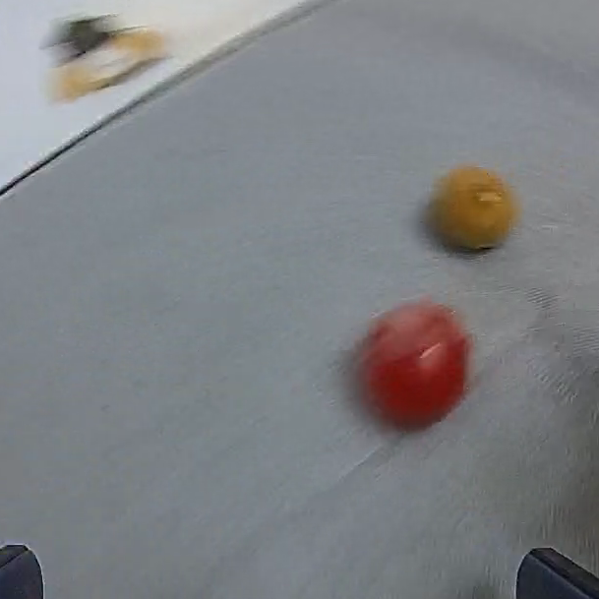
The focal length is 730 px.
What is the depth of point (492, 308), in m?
0.214
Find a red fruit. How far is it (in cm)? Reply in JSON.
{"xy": [417, 348], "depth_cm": 19.0}
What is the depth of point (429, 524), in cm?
18.0
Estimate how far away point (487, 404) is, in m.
0.196
